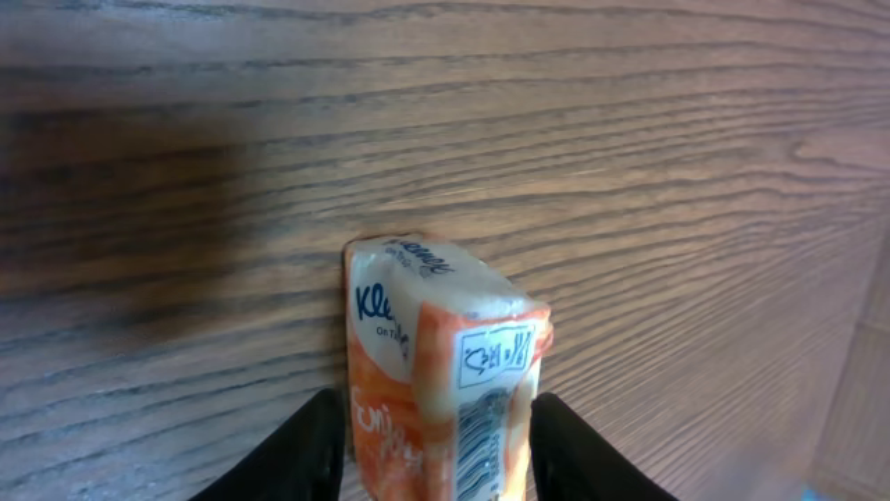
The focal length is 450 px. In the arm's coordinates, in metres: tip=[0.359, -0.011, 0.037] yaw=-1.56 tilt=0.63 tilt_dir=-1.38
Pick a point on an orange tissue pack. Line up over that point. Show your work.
Orange tissue pack: pixel (442, 350)
Where the gripper would land: (439, 414)
Error right in the picture: about -0.005 m
Error up in the picture: about 0.021 m
Picture right, in the arm's axes = (cos(yaw), sin(yaw)) = (cos(-1.56), sin(-1.56)) = (0.011, -1.000)
Picture up, in the arm's axes = (-sin(yaw), cos(yaw)) = (1.000, 0.011)
Move = error right * picture right + error up * picture up = -0.005 * (0.011, -1.000) + 0.021 * (1.000, 0.011) = (0.021, 0.005) m
Target = tip + move = (0.359, -0.011) + (0.021, 0.005) = (0.380, -0.006) m
Distance to move = sqrt(0.021^2 + 0.005^2) = 0.022 m
Lined up to begin with (within 0.02 m)? 0.022 >= 0.02, so no
